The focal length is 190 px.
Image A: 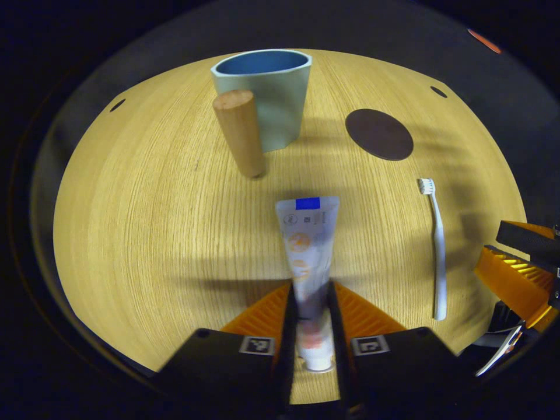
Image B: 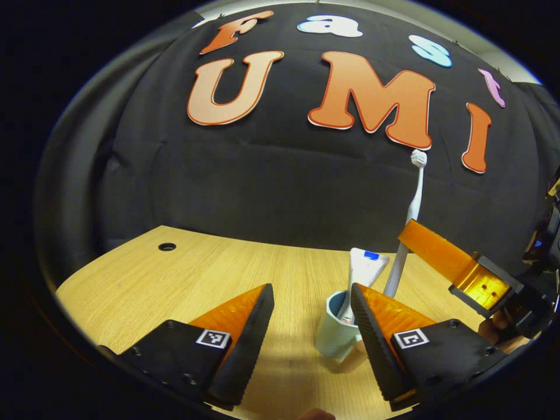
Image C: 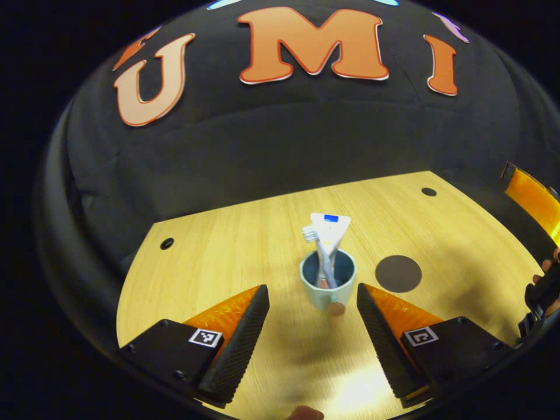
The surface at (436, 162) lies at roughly 44 centimeters from the camera.
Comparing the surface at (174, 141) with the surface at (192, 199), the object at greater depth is the surface at (192, 199).
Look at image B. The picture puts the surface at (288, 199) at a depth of 46 centimeters.
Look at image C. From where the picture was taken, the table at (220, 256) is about 37 centimeters away.
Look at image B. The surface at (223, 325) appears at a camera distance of 8 centimeters.
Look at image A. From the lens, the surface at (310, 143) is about 18 centimeters away.
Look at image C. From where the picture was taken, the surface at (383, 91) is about 32 centimeters away.
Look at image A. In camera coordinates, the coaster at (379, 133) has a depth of 18 centimeters.
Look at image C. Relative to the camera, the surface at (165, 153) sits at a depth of 41 centimeters.
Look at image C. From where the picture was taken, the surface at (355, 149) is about 44 centimeters away.
